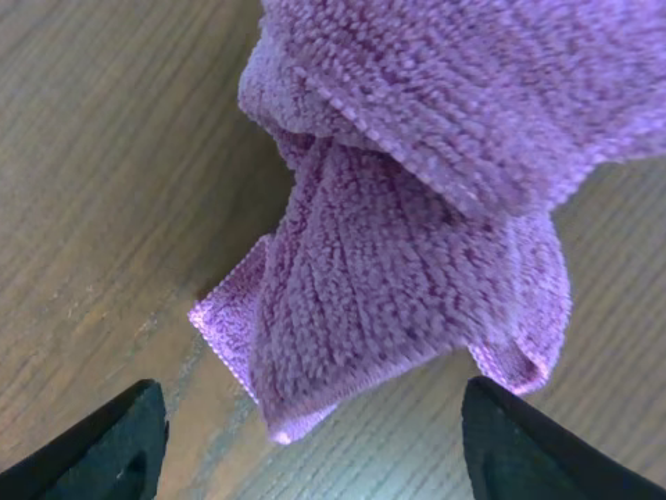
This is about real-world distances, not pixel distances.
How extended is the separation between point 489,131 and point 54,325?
17.1 cm

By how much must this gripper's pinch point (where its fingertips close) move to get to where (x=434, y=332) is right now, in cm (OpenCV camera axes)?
(2.4, -2.0, -1.3)

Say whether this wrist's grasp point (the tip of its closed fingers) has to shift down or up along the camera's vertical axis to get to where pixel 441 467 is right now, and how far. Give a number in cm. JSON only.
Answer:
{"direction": "down", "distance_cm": 3.8}

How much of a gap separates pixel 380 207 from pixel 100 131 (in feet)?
0.45

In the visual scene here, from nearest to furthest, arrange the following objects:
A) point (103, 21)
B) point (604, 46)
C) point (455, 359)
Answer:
1. point (604, 46)
2. point (455, 359)
3. point (103, 21)

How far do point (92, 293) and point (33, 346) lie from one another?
0.03 meters

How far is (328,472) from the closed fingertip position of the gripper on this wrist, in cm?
7.4

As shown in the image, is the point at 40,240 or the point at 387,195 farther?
the point at 40,240

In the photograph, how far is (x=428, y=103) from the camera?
3.13 inches

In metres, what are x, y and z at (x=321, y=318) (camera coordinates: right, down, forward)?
(-0.003, 0.014, 0.091)

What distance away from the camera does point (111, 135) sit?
6.89 inches

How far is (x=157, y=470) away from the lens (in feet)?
0.30

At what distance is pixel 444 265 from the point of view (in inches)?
3.35

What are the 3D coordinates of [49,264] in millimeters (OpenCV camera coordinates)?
(-113, 6, 172)

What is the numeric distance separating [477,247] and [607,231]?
94 mm

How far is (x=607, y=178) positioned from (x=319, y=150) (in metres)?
0.11

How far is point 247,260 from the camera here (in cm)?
16.0

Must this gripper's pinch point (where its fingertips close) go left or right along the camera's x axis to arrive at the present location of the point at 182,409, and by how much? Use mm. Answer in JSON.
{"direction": "left", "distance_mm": 50}

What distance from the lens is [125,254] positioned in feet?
0.56

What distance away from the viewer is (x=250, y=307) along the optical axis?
15.8 cm

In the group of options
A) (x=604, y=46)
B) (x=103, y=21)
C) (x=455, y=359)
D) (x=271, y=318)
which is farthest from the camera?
(x=103, y=21)

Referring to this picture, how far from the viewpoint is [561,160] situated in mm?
82

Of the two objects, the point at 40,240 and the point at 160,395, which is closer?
the point at 160,395

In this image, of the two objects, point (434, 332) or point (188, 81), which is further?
point (188, 81)

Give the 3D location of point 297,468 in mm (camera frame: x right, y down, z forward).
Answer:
(-12, 76, 156)

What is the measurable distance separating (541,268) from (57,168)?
0.18 m

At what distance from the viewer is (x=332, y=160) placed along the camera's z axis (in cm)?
10.5
